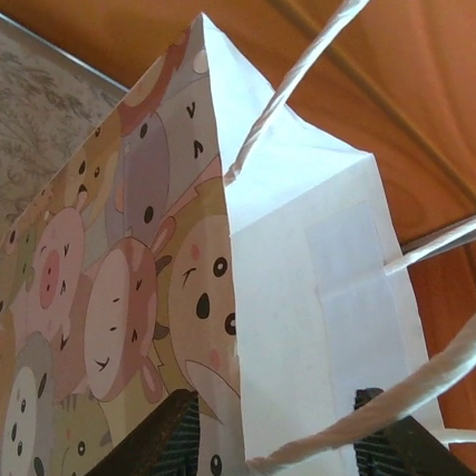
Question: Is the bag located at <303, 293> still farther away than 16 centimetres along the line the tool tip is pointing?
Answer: no

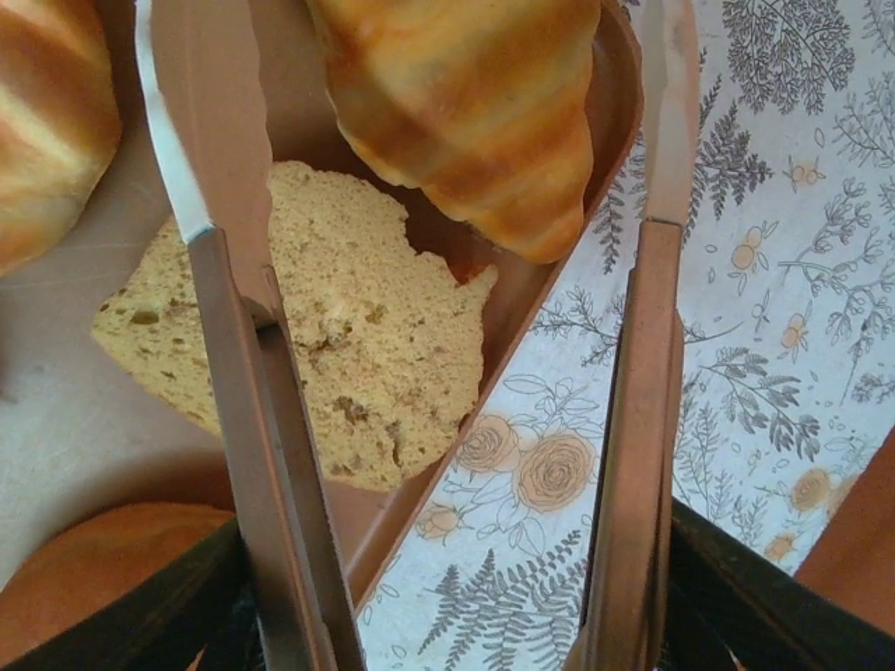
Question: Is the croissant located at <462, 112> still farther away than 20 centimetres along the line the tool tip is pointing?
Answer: no

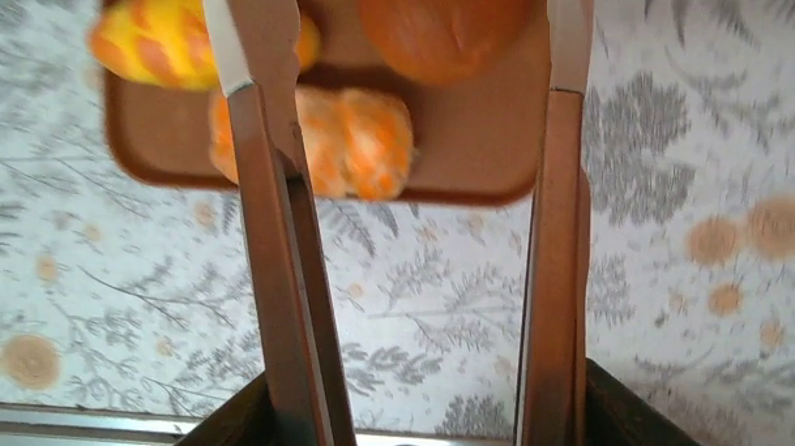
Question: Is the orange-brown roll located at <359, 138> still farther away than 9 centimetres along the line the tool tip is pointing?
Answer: yes

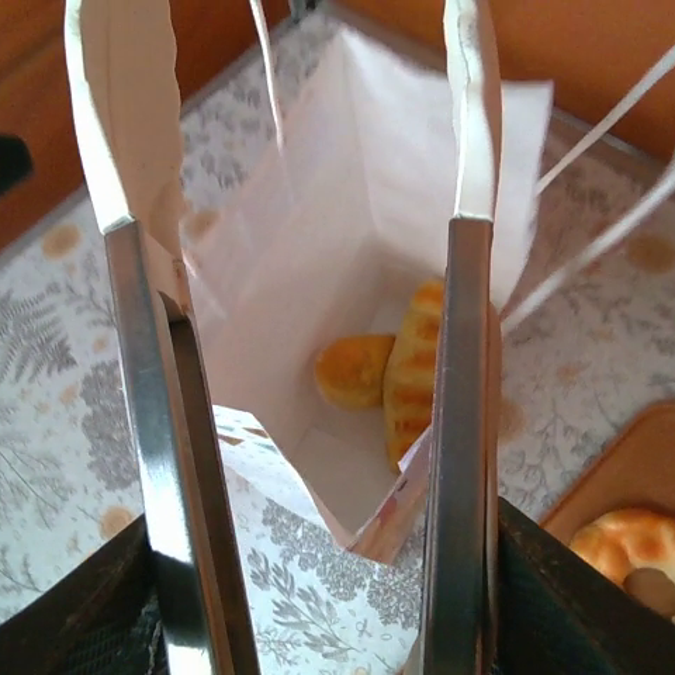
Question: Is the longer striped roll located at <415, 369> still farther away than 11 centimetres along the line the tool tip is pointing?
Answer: yes

